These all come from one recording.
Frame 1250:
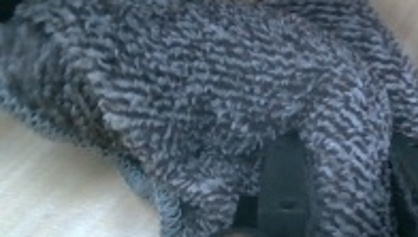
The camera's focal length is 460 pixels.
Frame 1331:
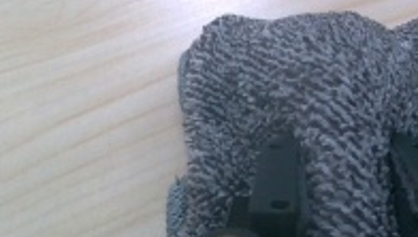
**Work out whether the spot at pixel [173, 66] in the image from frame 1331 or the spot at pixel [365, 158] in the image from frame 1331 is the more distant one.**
The spot at pixel [173, 66] in the image from frame 1331, by depth.

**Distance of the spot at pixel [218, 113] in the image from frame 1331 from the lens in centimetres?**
11.5cm, roughly.

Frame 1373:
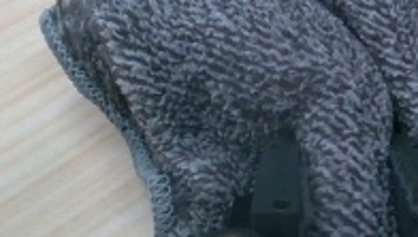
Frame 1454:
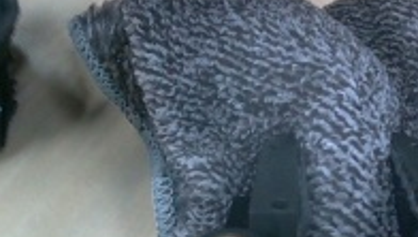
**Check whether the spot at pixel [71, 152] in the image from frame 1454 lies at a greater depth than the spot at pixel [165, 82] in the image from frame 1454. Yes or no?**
Yes.

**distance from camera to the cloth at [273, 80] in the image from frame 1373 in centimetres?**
It's about 8.8cm away.

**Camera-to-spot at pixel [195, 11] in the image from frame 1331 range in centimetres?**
The depth is 20.1cm.

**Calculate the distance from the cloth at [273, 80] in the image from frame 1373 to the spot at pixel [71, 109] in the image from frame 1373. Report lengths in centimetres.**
Just about 8.1cm.

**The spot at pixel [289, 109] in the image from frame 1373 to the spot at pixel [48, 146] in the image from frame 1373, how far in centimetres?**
It's about 8.3cm.

